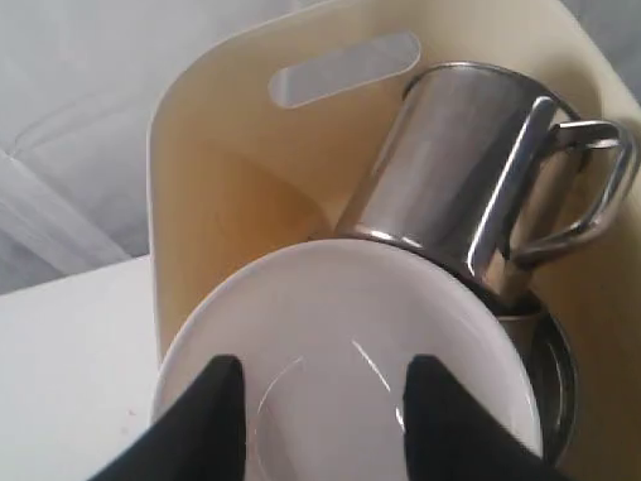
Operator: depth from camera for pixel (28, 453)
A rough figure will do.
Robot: about 36 centimetres
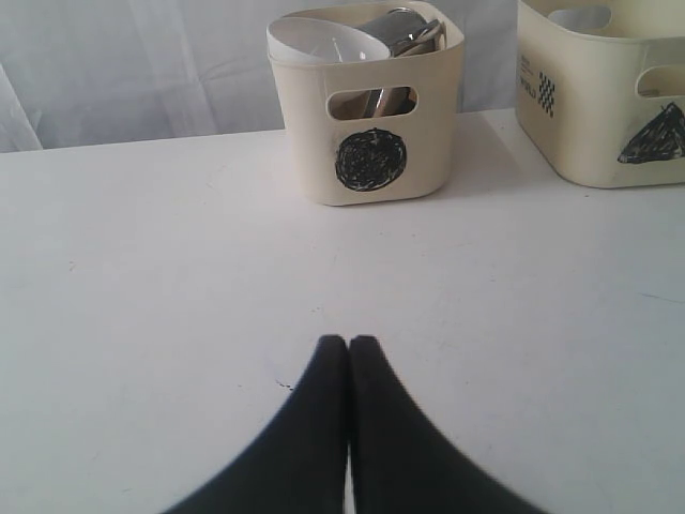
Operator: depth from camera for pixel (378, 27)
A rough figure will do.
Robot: about 59 centimetres
